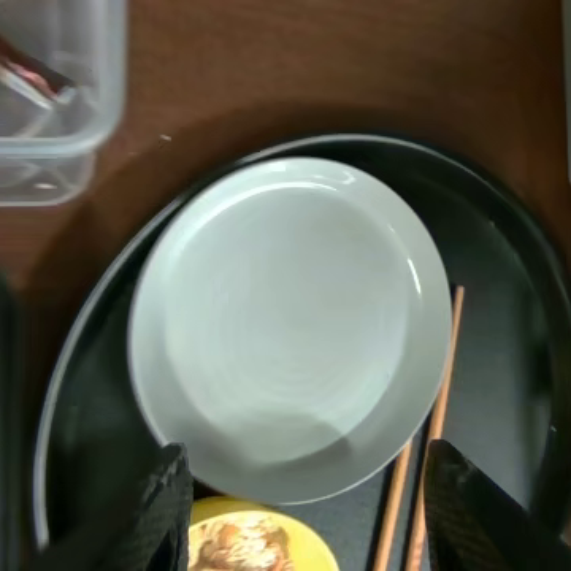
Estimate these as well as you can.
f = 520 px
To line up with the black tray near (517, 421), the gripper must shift right.
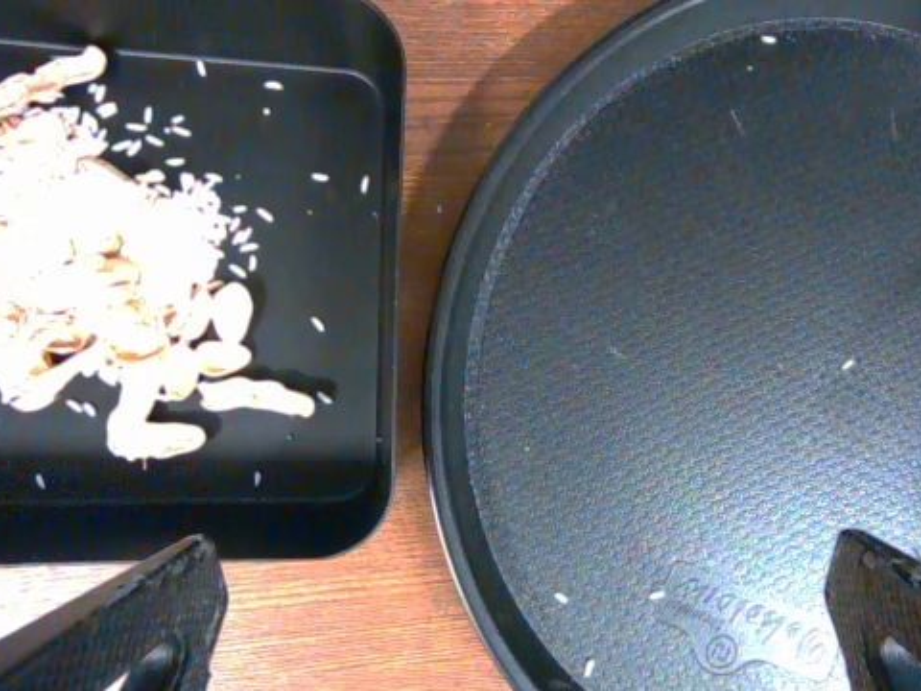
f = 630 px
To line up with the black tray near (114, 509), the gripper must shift left.
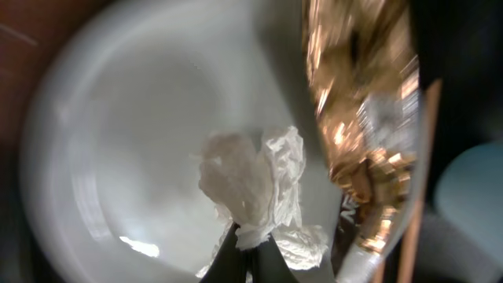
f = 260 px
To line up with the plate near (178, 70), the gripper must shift left.
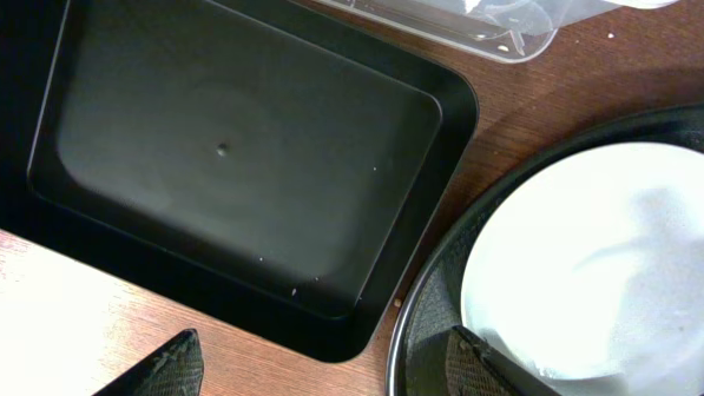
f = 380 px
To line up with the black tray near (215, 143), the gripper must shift left.
